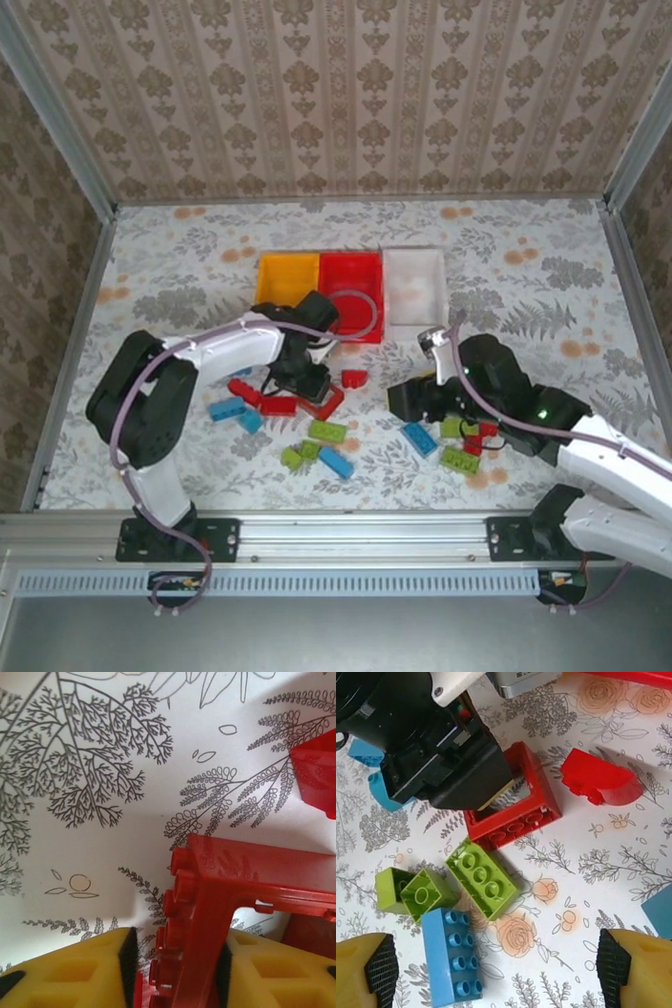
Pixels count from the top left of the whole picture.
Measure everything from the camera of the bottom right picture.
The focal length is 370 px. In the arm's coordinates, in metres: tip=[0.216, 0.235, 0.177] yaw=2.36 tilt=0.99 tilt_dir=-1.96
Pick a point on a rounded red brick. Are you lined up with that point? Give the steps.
Rounded red brick: at (596, 778)
Spot straight below the gripper: (633, 966)
Offset right in the picture ≈ 0.002 m
Offset up in the picture ≈ 0.112 m
Picture right, in the arm's axes = (cos(yaw), sin(yaw)) = (cos(2.36), sin(2.36)) = (-0.710, 0.704)
Picture up, in the arm's axes = (-sin(yaw), cos(yaw)) = (-0.704, -0.710)
Move = offset right × picture right + offset up × picture up = 0.002 × (-0.710, 0.704) + 0.112 × (-0.704, -0.710) = (-0.080, -0.078) m
New position = tip + move = (0.216, 0.235) + (-0.080, -0.078) = (0.136, 0.157) m
Length of the move = √((-0.080)² + (-0.078)²) = 0.112 m
Lined up (within 0.02 m)? 0.112 ≥ 0.02, so no
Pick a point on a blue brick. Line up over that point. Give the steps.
Blue brick: at (451, 955)
Spot straight below the gripper: (633, 966)
Offset right in the picture ≈ -0.114 m
Offset up in the picture ≈ 0.011 m
Picture right, in the arm's axes = (cos(yaw), sin(yaw)) = (cos(2.36), sin(2.36)) = (-0.710, 0.704)
Picture up, in the arm's axes = (-sin(yaw), cos(yaw)) = (-0.704, -0.710)
Move = offset right × picture right + offset up × picture up = -0.114 × (-0.710, 0.704) + 0.011 × (-0.704, -0.710) = (0.073, -0.088) m
New position = tip + move = (0.216, 0.235) + (0.073, -0.088) = (0.289, 0.147) m
Length of the move = √(0.073² + (-0.088)²) = 0.114 m
Lined up before the move (within 0.02 m)? 0.114 ≥ 0.02, so no
